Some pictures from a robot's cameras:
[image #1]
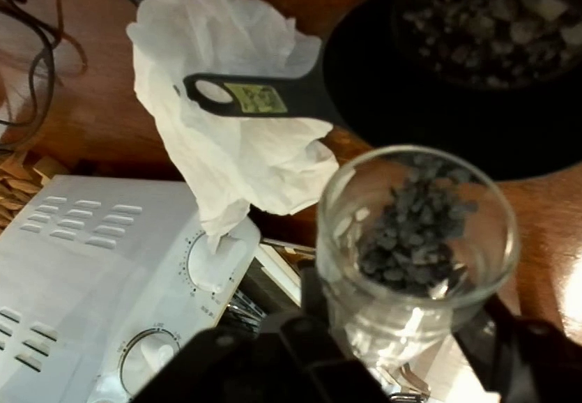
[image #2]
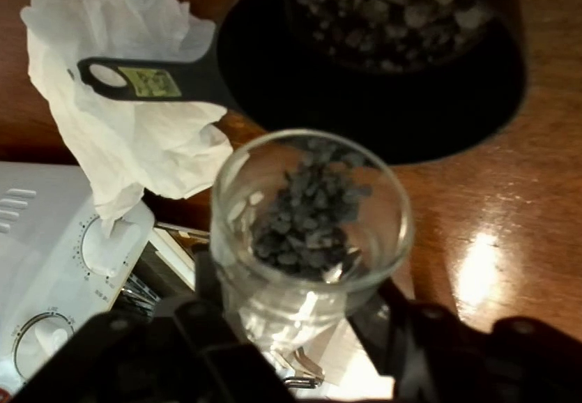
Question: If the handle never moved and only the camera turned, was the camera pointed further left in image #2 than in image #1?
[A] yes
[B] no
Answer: B

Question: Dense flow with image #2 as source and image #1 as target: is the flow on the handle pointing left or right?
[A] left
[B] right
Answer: B

